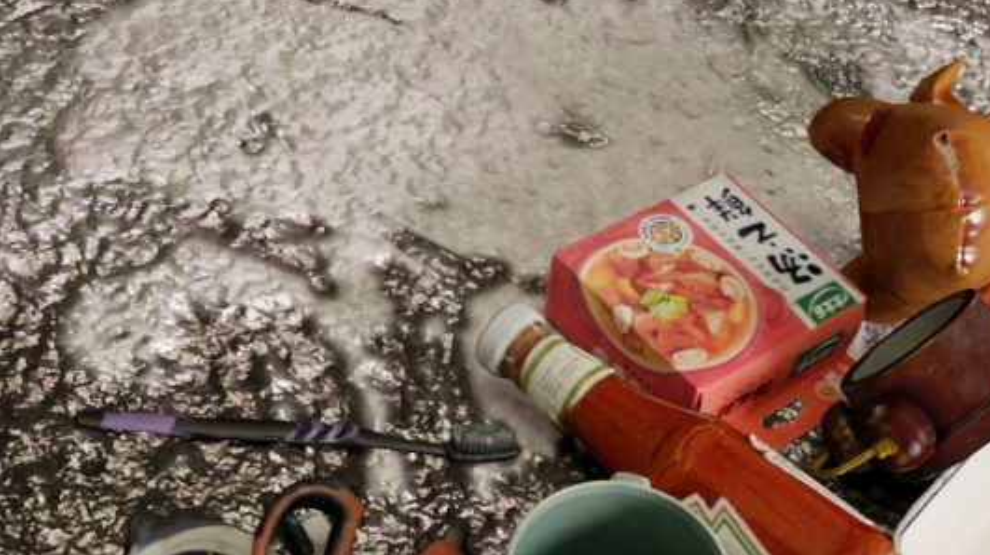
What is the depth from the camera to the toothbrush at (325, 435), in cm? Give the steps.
Edge pixels: (74, 424), (516, 438)
Physical span parallel to the image plane ≈ 18.9 cm
Apparent span = sqrt((516 - 74)^2 + (438 - 424)^2) = 442 px
Focal length ≈ 1710 px
Depth = focal length * physical span / apparent span = 1710 * 18.9 / 442 = 73.1 cm
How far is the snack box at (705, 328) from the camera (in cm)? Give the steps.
Edge pixels: (588, 235), (816, 424)
Physical span parallel to the image plane ≈ 13.9 cm
Apparent span = sqrt((816 - 588)^2 + (424 - 235)^2) = 296 px
Depth = focal length * physical span / apparent span = 1710 * 13.9 / 296 = 80.3 cm
